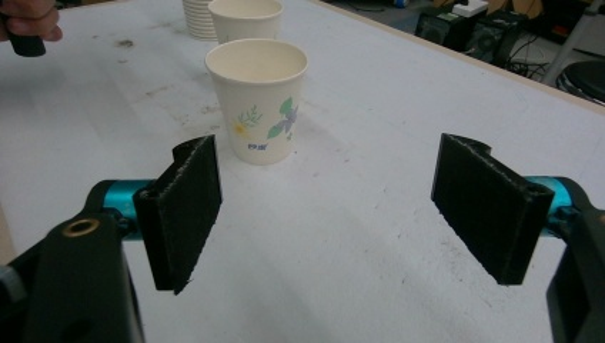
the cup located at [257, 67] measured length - 3.8 inches
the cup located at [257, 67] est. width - 2.3 inches
